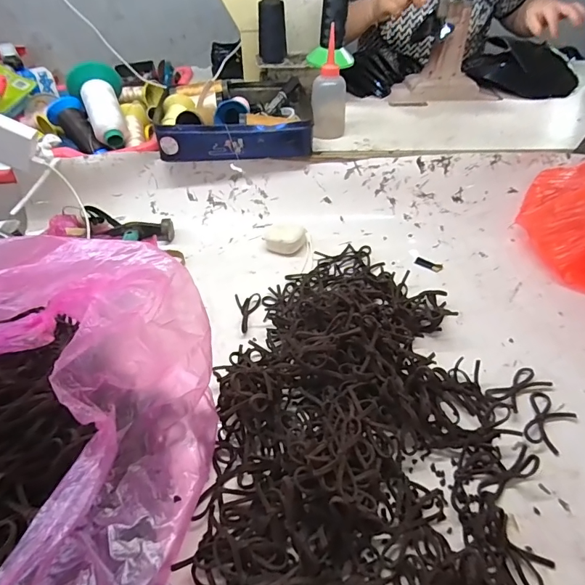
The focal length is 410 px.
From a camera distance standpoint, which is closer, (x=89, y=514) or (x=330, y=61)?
(x=89, y=514)

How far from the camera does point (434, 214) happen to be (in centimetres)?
70.3

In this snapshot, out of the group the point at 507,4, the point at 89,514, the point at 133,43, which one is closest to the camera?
the point at 89,514

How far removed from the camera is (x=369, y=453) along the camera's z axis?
0.368 metres

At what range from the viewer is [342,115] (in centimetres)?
72.0

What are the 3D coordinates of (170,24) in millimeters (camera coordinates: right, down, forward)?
(-524, -1156, 1760)

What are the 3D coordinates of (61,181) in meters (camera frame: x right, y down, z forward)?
(-0.372, -0.179, 0.657)

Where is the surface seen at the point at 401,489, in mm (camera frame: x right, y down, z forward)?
(100, 180, 373)

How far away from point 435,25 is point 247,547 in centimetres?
98.1

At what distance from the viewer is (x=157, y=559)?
295 millimetres

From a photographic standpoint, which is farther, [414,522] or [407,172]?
[407,172]

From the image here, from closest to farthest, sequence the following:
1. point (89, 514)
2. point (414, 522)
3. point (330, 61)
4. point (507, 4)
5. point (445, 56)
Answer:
point (89, 514)
point (414, 522)
point (330, 61)
point (445, 56)
point (507, 4)

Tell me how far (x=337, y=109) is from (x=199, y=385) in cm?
55.2

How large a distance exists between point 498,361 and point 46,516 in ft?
1.553

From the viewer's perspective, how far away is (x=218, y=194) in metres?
0.696

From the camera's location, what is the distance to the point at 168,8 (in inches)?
68.10

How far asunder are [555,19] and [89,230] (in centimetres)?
103.9

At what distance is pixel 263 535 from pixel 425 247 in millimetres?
481

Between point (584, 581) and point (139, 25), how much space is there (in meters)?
2.163

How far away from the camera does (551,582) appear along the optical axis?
0.328 meters

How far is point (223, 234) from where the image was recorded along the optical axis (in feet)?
2.230

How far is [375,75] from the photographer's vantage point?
0.903 m
